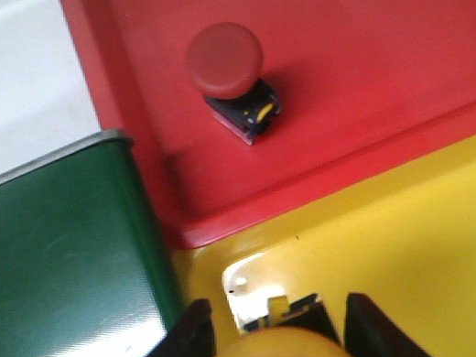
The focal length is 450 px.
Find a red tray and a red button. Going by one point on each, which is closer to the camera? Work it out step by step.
Red tray: at (424, 73), depth ≈ 28.9 cm
Red button: at (225, 54), depth ≈ 21.9 cm
Depths: 21.9 < 28.9
Answer: red button
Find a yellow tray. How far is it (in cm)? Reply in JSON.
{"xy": [455, 238], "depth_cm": 27.0}
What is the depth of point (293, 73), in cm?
29.7
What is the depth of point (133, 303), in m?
0.209
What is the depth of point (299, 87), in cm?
29.5
